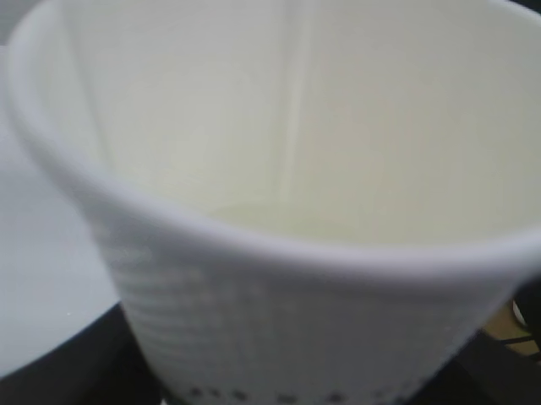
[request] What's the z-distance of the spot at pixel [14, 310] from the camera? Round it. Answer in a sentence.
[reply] The spot at pixel [14, 310] lies at roughly 20 cm from the camera.
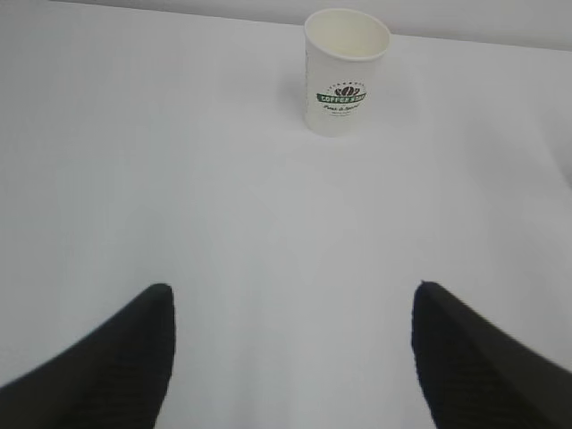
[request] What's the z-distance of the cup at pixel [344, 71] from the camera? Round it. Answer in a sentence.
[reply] The cup at pixel [344, 71] lies at roughly 43 cm from the camera.
